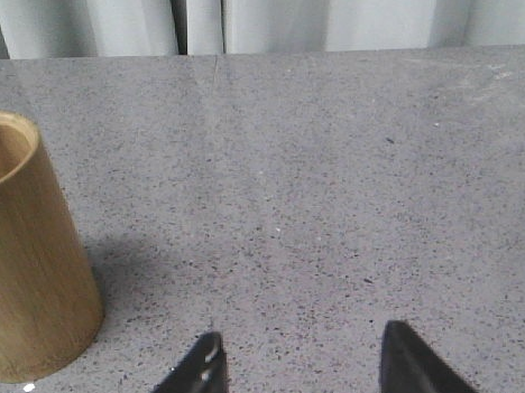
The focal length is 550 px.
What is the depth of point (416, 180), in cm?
45.1
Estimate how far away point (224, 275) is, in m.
0.373
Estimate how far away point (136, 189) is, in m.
0.443
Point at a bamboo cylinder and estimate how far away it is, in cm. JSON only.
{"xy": [22, 300], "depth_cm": 27.3}
